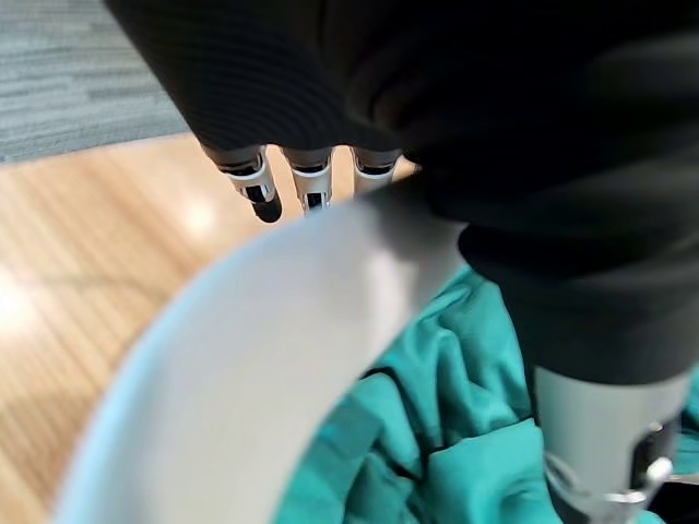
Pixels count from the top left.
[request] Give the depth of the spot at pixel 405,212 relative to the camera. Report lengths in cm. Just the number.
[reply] 8.2
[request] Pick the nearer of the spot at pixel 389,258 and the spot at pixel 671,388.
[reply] spot at pixel 671,388
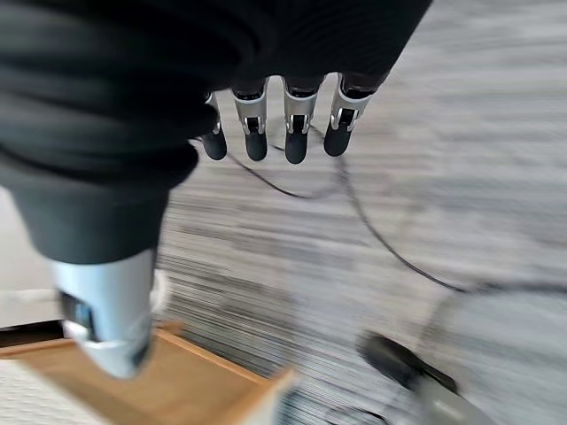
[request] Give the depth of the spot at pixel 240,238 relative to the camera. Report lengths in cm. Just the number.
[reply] 75.9
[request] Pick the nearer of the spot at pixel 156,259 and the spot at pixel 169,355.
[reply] spot at pixel 156,259
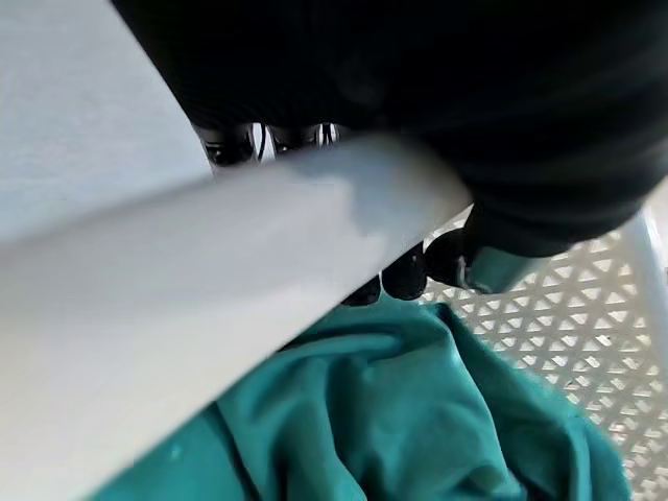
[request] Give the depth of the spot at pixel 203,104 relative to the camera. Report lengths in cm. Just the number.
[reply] 7.9
